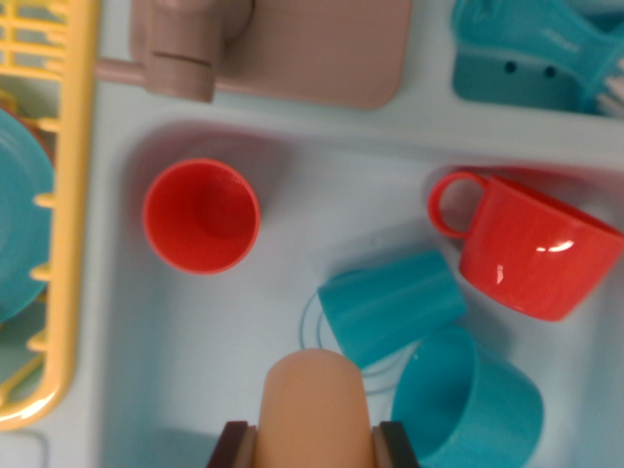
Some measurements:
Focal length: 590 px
[request] what is distance of the tan faucet at column 190, row 54 to the camera
Answer in cm. Answer in JSON.
[reply] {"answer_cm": 15}
[request] i need the depth for the spot at pixel column 19, row 351
Answer in cm. Answer in JSON.
[reply] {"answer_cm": 25}
[request] How far off is the pale sink at column 195, row 390 from whoever took this picture? Answer in cm. Answer in JSON.
[reply] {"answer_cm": 27}
[request] the depth at the red cup at column 202, row 216? Answer in cm. Answer in JSON.
[reply] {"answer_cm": 26}
[request] what depth is the spot at pixel column 509, row 35 at
Answer in cm. Answer in JSON.
[reply] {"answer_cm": 20}
[request] Please compare the peach detergent bottle at column 316, row 408 and the yellow rack at column 68, row 214 and say which is nearer to the camera. Answer in JSON.
[reply] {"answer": "peach detergent bottle"}
